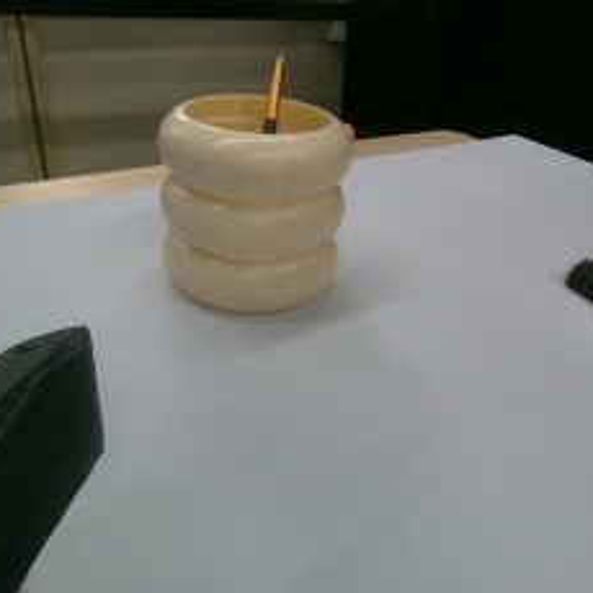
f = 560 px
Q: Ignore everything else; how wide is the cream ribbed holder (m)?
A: Around 0.096 meters, I'd say.
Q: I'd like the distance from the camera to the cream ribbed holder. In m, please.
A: It's about 0.270 meters away.
